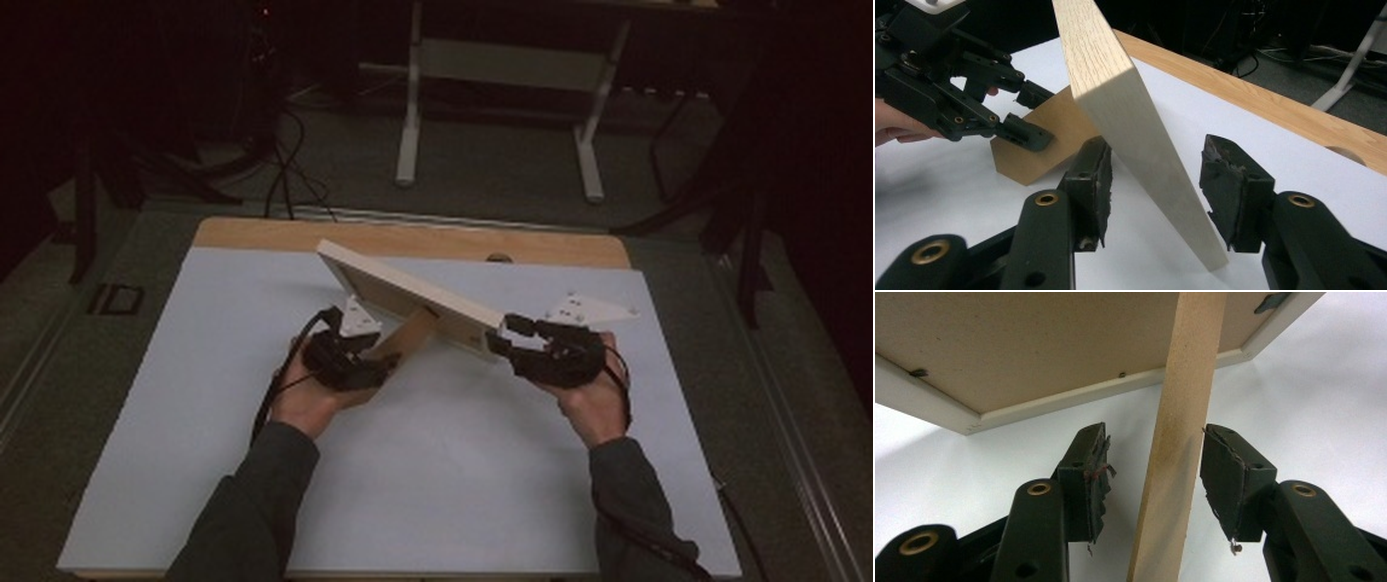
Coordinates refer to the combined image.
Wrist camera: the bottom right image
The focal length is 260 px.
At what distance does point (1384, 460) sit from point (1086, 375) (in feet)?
0.703

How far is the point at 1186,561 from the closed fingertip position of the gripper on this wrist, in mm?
79

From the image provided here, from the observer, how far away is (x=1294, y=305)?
0.546ft

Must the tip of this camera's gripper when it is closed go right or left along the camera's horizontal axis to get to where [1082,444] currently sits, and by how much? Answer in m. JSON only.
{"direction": "left", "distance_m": 0.026}

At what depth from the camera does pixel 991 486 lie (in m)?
0.181

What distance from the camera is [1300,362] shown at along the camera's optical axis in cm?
23.2

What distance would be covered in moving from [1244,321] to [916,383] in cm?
19.7

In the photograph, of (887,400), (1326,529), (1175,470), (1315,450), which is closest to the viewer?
(1326,529)

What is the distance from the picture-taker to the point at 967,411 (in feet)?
0.560

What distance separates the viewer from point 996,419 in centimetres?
19.3

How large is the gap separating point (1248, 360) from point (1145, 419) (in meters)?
0.112

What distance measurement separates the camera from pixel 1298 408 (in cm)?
20.6

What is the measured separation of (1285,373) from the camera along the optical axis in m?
0.225

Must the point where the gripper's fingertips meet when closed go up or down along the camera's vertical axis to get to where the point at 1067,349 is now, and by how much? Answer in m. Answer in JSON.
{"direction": "up", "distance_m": 0.057}

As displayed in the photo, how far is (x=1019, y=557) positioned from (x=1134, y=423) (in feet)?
0.524

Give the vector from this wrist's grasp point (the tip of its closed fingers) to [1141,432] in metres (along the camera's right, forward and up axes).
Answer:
(-0.002, 0.086, 0.011)

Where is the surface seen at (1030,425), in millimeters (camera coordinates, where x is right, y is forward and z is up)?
(-80, 206, 9)

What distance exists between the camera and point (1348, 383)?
0.715 ft

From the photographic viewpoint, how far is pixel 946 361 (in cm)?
12.6

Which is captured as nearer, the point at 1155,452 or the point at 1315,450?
the point at 1155,452

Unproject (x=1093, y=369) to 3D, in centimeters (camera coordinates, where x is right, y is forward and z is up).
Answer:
(-2.6, 17.7, 4.6)

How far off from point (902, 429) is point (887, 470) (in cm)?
3.7

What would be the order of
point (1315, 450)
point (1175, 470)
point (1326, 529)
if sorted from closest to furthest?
1. point (1326, 529)
2. point (1175, 470)
3. point (1315, 450)

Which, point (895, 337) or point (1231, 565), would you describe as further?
point (1231, 565)

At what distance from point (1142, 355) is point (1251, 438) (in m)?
0.100

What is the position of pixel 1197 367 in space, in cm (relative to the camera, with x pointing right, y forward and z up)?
(2.3, 8.8, 2.3)

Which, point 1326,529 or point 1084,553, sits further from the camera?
point 1084,553
